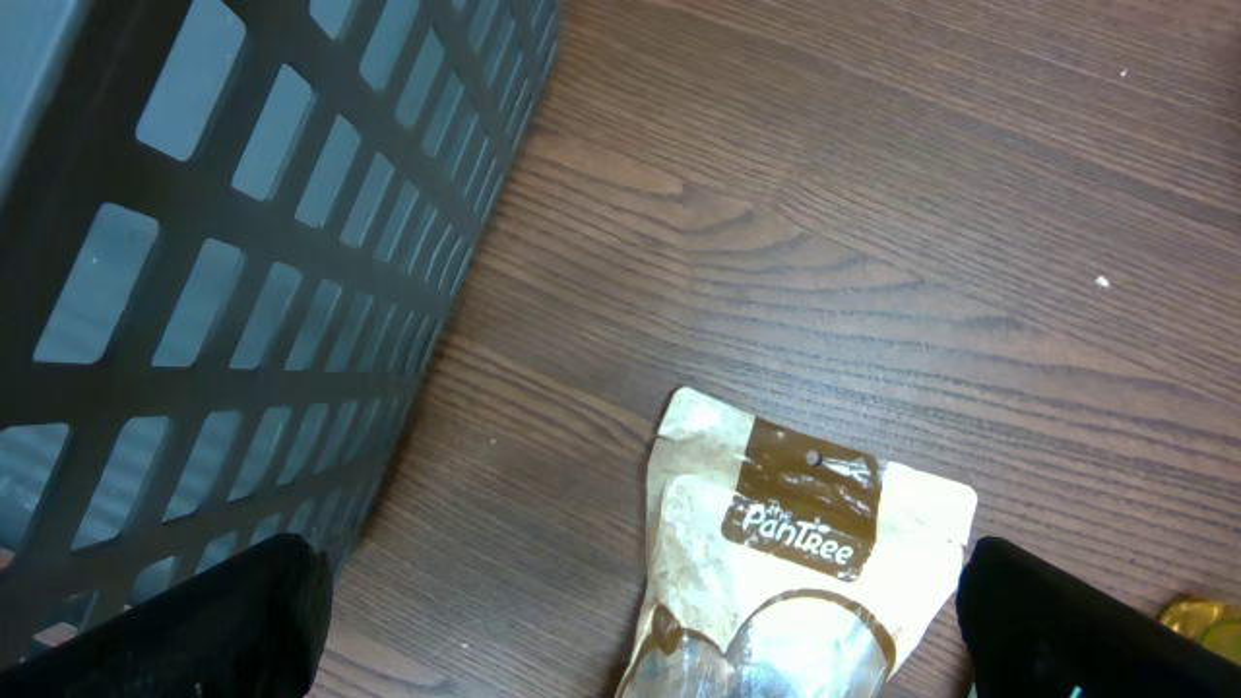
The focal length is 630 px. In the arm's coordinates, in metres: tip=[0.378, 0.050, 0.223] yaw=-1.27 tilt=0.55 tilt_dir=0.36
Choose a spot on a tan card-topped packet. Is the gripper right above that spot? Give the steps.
Tan card-topped packet: at (807, 536)
Going straight down, the gripper lands at: (635, 460)
Error right in the image ≈ 0.082 m
Error up in the image ≈ -0.033 m
Image right, in the arm's axes = (cos(yaw), sin(yaw)) = (cos(-1.27), sin(-1.27)) = (0.296, -0.955)
Image up, in the arm's axes = (-sin(yaw), cos(yaw)) = (0.955, 0.296)
Move = error right × image right + error up × image up = 0.082 × (0.296, -0.955) + (-0.033) × (0.955, 0.296) = (-0.007, -0.088) m
Goal = tip + move = (0.378, 0.050) + (-0.007, -0.088) = (0.371, -0.038) m
Length of the move = √((-0.007)² + (-0.088)²) = 0.088 m
Lined up (within 0.02 m)? 0.088 ≥ 0.02, so no
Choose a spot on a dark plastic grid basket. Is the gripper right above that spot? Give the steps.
Dark plastic grid basket: at (253, 183)
Going straight down, the gripper lands at: (635, 460)
Error right in the image ≈ -0.078 m
Error up in the image ≈ 0.071 m
Image right, in the arm's axes = (cos(yaw), sin(yaw)) = (cos(-1.27), sin(-1.27)) = (0.296, -0.955)
Image up, in the arm's axes = (-sin(yaw), cos(yaw)) = (0.955, 0.296)
Move = error right × image right + error up × image up = -0.078 × (0.296, -0.955) + 0.071 × (0.955, 0.296) = (0.045, 0.096) m
Goal = tip + move = (0.378, 0.050) + (0.045, 0.096) = (0.423, 0.146) m
Length of the move = √(0.045² + 0.096²) = 0.106 m
Lined up (within 0.02 m)? 0.106 ≥ 0.02, so no
